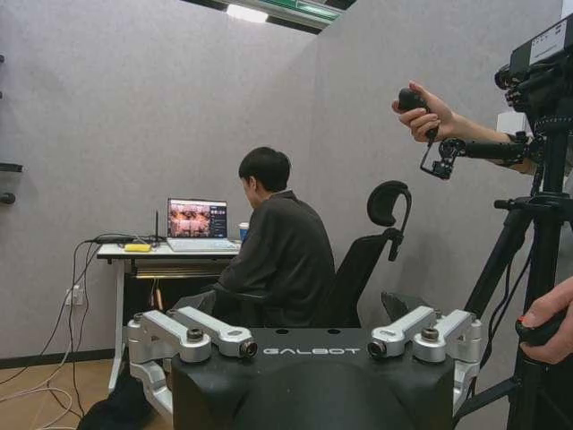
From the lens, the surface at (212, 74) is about 216.9 centimetres away.
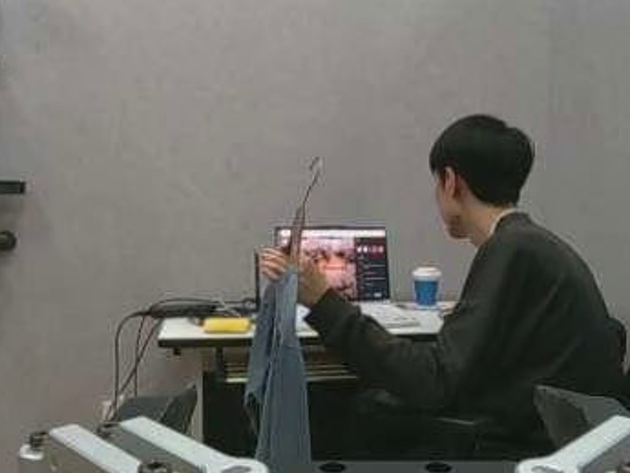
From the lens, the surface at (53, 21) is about 216.1 centimetres away.
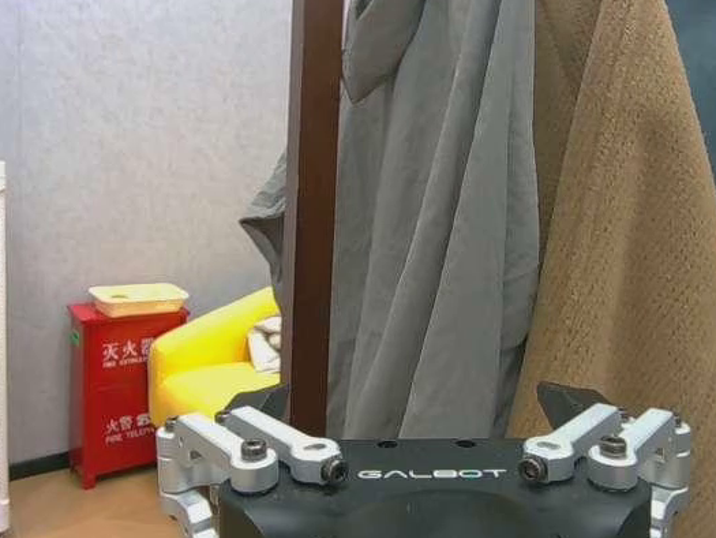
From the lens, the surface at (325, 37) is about 40.1 centimetres away.
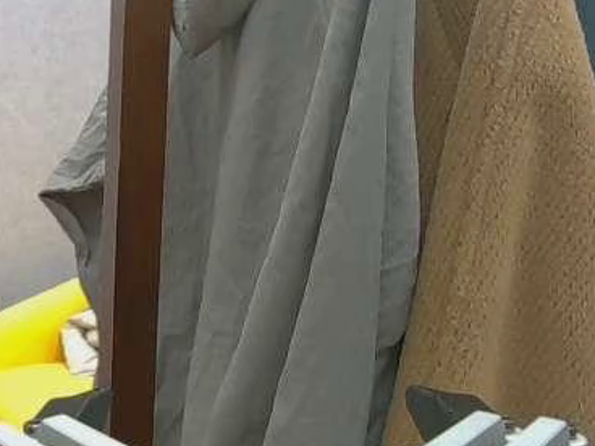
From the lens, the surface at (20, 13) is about 204.5 centimetres away.
